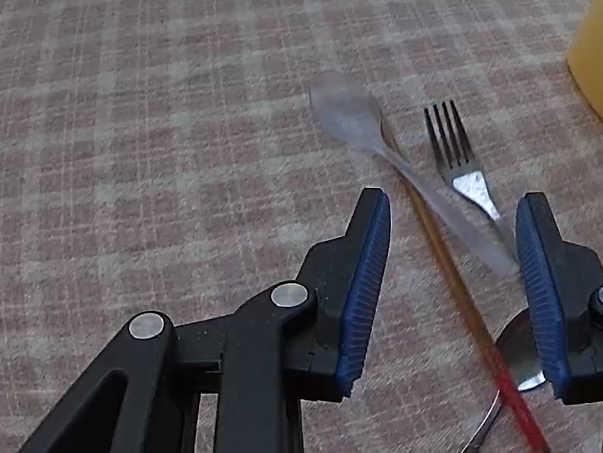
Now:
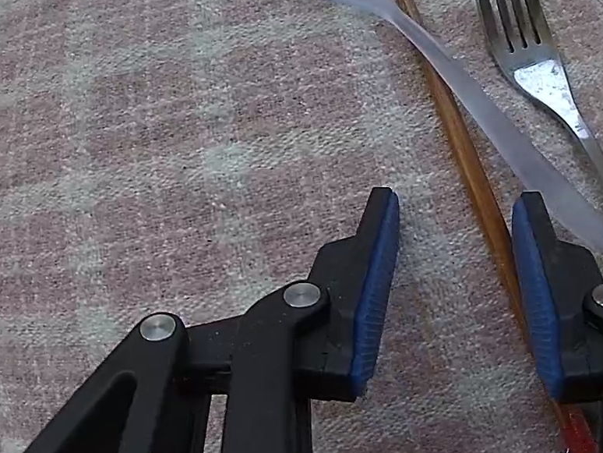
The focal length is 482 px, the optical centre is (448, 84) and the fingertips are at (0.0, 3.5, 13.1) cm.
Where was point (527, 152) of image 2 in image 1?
[464, 225]
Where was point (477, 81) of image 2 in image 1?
[432, 186]
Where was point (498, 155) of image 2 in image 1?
[447, 226]
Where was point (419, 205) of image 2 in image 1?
[398, 257]
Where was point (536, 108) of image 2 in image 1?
[466, 201]
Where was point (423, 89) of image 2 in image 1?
[402, 191]
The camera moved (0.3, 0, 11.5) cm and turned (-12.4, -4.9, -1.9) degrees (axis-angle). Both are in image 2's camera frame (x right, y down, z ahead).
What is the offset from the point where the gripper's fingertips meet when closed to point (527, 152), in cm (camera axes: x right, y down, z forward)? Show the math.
Match in image 1: (464, 225)
Lens distortion: too large to triangulate
Depth ≈ 14.4 cm
Right of the camera = (x − centre x) × depth / focal length = (527 − 448) × 14.4 / 482 = 2.4 cm
Down from the camera = (y − centre y) × depth / focal length = (152 − 84) × 14.4 / 482 = 2.0 cm
Offset = (right, down, depth) − fingertips = (2.4, 2.0, 14.4) − (0.0, 3.5, 13.1) = (2.4, -1.5, 1.3) cm
Between the fingers? no
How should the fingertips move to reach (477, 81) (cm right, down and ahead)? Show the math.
Match in image 1: (432, 186)
Lens distortion: small
With the camera's turn undone = (432, 186) rotated by (12.4, 4.9, 1.9) degrees = (472, 80)
Parallax in x = 472 − 477 = -5 px, too small to triangulate
Depth ≈ 15.2 cm
Right of the camera = (x − centre x) × depth / focal length = (477 − 448) × 15.2 / 482 = 0.9 cm
Down from the camera = (y − centre y) × depth / focal length = (81 − 84) × 15.2 / 482 = -0.1 cm
Offset = (right, down, depth) − fingertips = (0.9, -0.1, 15.2) − (0.0, 3.5, 13.1) = (0.9, -3.6, 2.1) cm
Between the fingers? no
